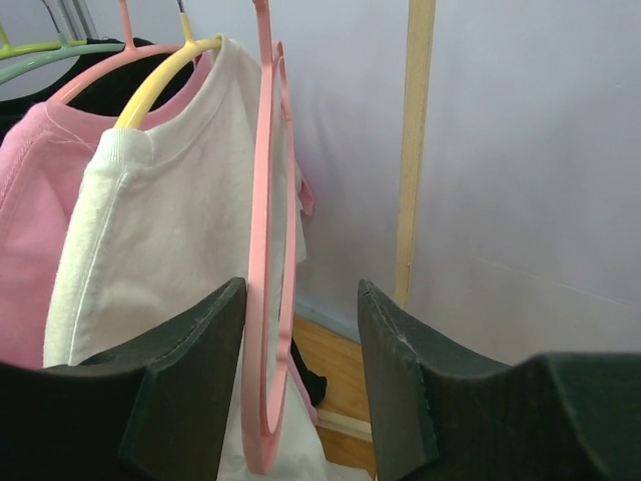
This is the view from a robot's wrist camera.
Aligning the TCP with the white t-shirt at x=158, y=234 requires a shift to the left.
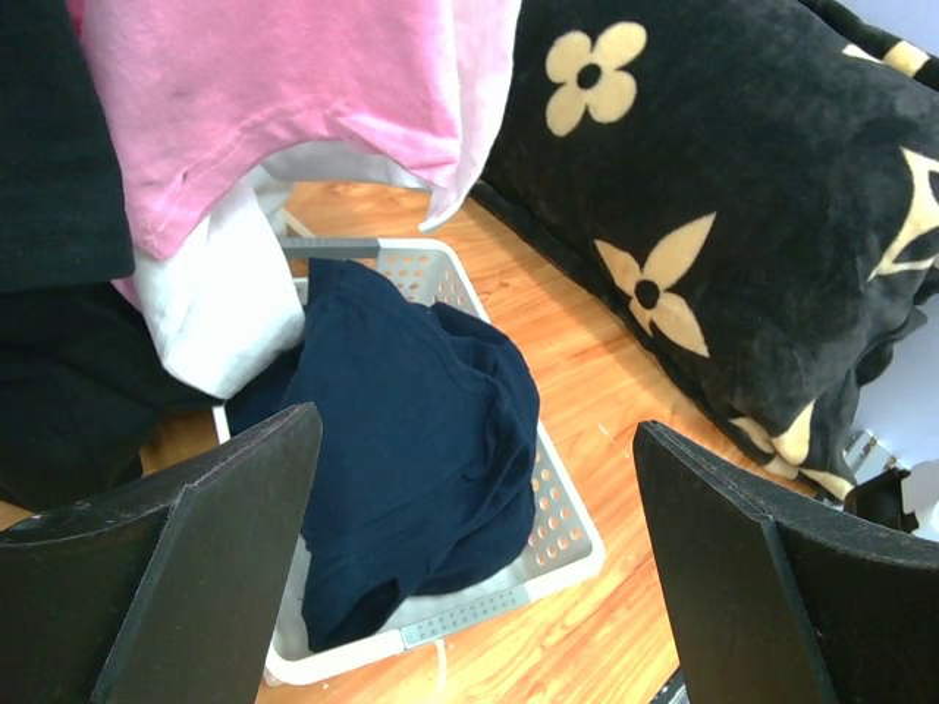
Aligning the TCP with the white basket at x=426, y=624 requires a shift to the left.
